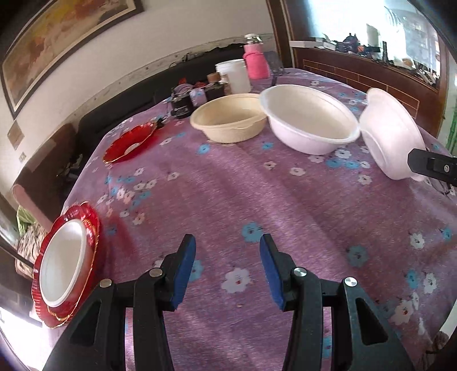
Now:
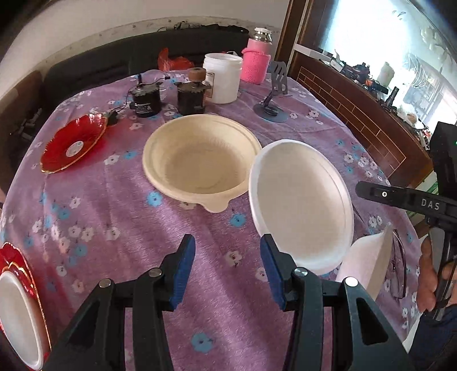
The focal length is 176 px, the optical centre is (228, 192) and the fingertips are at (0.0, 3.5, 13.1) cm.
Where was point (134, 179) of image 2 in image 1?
[186, 145]
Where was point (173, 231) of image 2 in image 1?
[220, 160]
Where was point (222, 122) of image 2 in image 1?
[241, 96]
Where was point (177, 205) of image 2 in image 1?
[221, 145]
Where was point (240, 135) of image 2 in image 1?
[255, 99]
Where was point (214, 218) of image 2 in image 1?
[250, 148]
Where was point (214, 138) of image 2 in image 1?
[239, 109]
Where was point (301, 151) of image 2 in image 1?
[296, 90]
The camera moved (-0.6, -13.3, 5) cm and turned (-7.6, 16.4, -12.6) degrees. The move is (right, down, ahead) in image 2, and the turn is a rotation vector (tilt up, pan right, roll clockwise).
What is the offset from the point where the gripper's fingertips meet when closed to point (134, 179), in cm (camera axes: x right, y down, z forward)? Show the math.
In image 1: (186, 145)
Lens distortion: noticeable, but triangulation still works here
With the camera's turn undone = (186, 145) rotated by (7.6, -16.4, 12.6) degrees = (140, 96)
Parallax in y = 96 - 179 = -83 px
Pixels from centre = 96 - 192 = -96 px
Depth = (focal length · move down - pixels from centre · move ahead) / parallax = (176 · (-13.3) - (-96) · 5) / (-83) = (-2340.8 - (-480)) / (-83) = -1860.8 / (-83) = 22.4 cm
Right of the camera ≈ -13.4 cm
Down from the camera ≈ -1.9 cm
From the fingertips = (right, down, depth) - fingertips = (-13.4, -1.9, 22.4) - (0.0, 3.5, 13.1) = (-13.4, -5.4, 9.3) cm
If I closed now, would that point be between the fingertips? no
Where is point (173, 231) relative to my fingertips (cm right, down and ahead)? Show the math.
In image 1: (220, 160)
Lens distortion: small
With the camera's turn undone = (220, 160) rotated by (7.6, -16.4, 12.6) degrees = (177, 126)
Parallax in y = 126 - 231 = -105 px
Pixels from centre = 126 - 192 = -66 px
Depth = (focal length · move down - pixels from centre · move ahead) / parallax = (176 · (-13.3) - (-66) · 5) / (-105) = (-2340.8 - (-330)) / (-105) = -2010.8 / (-105) = 19.2 cm
Right of the camera ≈ -6.3 cm
Down from the camera ≈ 4.5 cm
From the fingertips = (right, down, depth) - fingertips = (-6.3, 4.5, 19.2) - (0.0, 3.5, 13.1) = (-6.3, 1.0, 6.1) cm
If I closed now, would that point be between the fingertips? no
